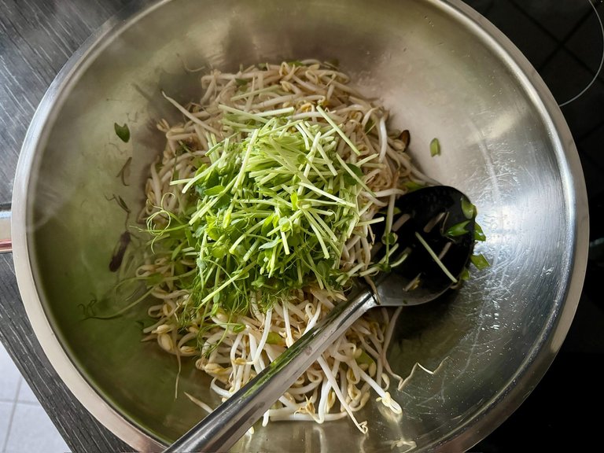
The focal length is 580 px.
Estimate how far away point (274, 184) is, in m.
0.367
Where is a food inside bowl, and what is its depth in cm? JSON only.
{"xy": [274, 233], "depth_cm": 35.5}
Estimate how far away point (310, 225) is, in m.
0.363
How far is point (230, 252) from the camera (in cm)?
35.0
